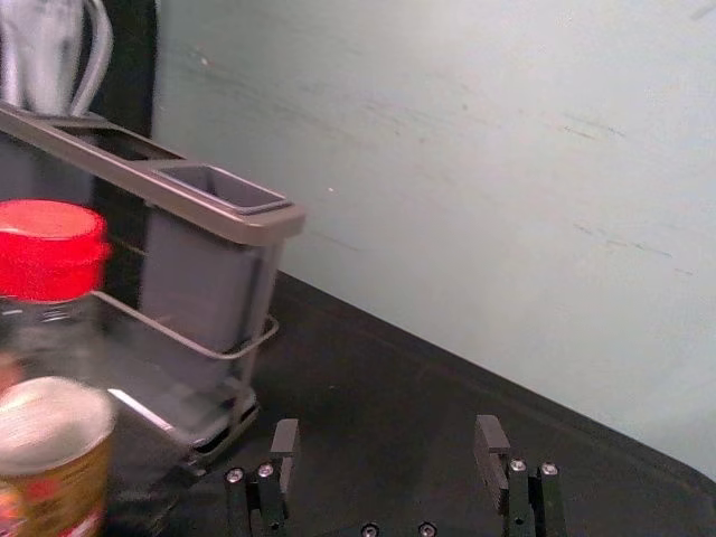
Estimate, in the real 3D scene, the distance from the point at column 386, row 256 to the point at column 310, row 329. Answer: Roughly 37.8 centimeters in a straight line.
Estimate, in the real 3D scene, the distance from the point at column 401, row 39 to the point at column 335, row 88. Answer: Roughly 13.4 centimeters in a straight line.
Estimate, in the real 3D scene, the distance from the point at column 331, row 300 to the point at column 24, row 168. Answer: Roughly 32.0 centimeters in a straight line.
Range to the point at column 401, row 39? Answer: Close to 68.9 centimeters.
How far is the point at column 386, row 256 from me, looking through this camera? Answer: The depth is 79.8 centimeters.
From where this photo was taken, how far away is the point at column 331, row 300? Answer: It's about 51.7 centimeters away.
